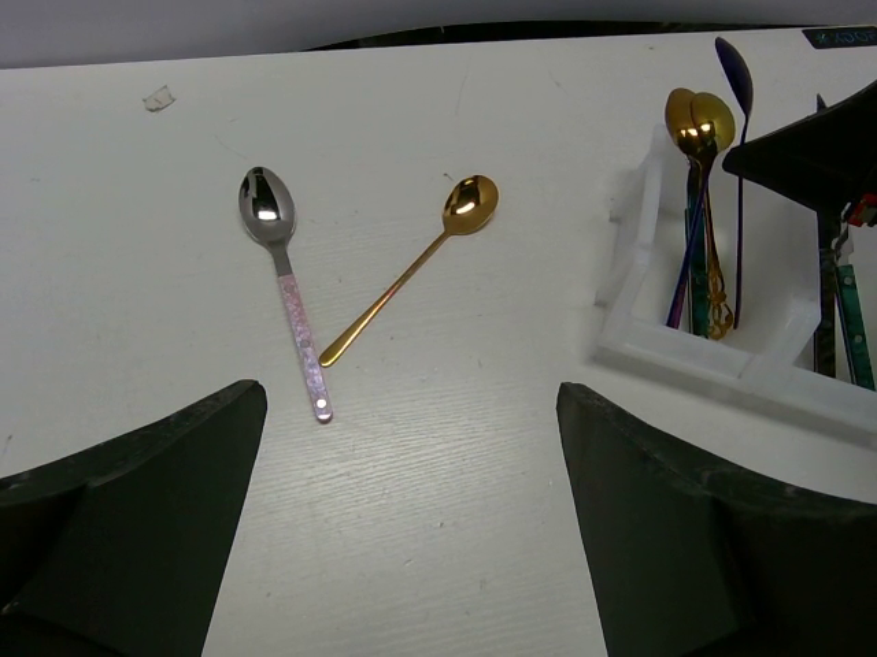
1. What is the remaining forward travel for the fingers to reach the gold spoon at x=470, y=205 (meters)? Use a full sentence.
Counting only the direction the gripper points, the gold spoon at x=470, y=205 is ahead of the jaw tips by 0.279 meters.
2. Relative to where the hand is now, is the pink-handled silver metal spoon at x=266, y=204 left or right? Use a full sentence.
Relative to the end effector, the pink-handled silver metal spoon at x=266, y=204 falls on the left.
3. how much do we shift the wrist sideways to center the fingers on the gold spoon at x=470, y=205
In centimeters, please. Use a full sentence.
The lateral offset of the gold spoon at x=470, y=205 from the gripper fingertips is 3.8 centimeters to the right.
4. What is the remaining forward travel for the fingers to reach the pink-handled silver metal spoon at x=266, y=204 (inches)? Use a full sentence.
The pink-handled silver metal spoon at x=266, y=204 lies ahead of the gripper tips, along the gripper axis, by 10.2 inches.
